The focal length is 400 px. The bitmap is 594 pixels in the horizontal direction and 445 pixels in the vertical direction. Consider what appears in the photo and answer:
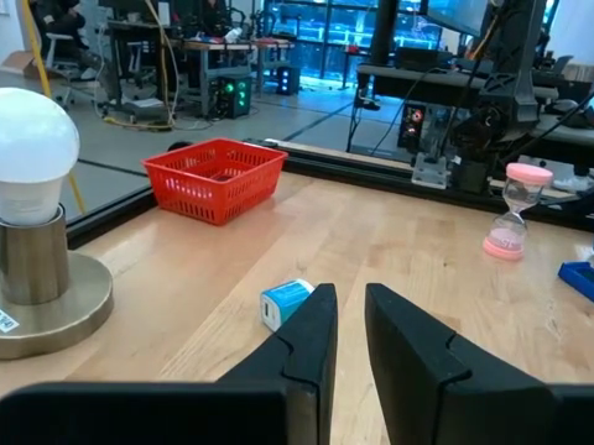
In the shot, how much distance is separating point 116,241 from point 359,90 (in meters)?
0.813

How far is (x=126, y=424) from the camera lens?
0.119 ft

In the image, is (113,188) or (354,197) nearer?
(354,197)

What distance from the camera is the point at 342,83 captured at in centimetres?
441.6

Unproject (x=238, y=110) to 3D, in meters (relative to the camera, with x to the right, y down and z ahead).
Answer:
(-0.631, -1.210, 4.358)

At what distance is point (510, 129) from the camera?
510 mm

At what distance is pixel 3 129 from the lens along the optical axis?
210 mm

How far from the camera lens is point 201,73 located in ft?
13.023

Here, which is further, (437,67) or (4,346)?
(437,67)

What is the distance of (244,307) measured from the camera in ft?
1.045

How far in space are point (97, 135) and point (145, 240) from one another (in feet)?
12.010

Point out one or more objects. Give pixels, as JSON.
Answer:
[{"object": "blue-and-white charger", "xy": [286, 303]}]

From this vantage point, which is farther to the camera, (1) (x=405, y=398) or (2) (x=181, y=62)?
(2) (x=181, y=62)

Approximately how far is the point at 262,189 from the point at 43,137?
0.971ft

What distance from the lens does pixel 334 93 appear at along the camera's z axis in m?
4.480

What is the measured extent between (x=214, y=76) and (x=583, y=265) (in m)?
4.118

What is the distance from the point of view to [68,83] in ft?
13.804

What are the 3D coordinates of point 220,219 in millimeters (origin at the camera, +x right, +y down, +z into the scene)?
(-82, -3, 440)
